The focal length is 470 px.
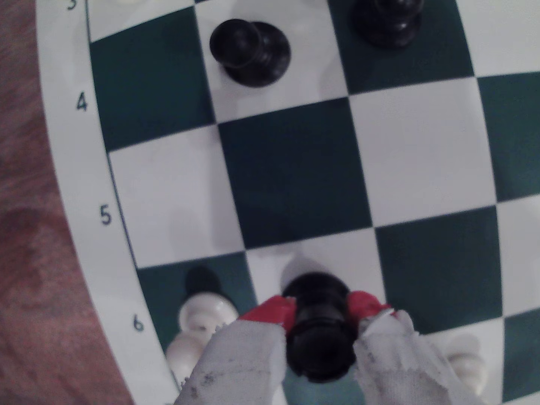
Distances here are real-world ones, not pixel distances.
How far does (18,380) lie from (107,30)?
15.2 centimetres

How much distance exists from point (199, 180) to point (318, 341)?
5.7 cm

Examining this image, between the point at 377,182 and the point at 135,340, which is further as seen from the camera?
the point at 135,340

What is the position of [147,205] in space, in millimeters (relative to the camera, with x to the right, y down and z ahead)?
(-37, 1, 135)

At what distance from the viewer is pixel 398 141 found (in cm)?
12.1

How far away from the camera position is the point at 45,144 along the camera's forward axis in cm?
13.7

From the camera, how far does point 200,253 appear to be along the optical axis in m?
0.135

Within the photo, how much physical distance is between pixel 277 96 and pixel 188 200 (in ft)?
0.128

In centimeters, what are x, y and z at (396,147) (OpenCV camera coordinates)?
(3.4, -1.5, 12.1)

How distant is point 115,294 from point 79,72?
7.4cm

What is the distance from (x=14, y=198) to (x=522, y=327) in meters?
0.181

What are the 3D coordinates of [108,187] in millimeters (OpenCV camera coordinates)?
(-50, -5, 135)

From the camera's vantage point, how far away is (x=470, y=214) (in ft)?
0.398

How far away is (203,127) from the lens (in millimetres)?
128

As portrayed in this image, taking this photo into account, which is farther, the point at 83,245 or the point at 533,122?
the point at 83,245

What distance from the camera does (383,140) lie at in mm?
121

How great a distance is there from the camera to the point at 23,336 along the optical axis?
0.508 feet

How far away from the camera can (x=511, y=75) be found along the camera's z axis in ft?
0.367

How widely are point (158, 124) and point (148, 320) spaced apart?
0.206 ft

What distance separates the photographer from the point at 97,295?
0.144m
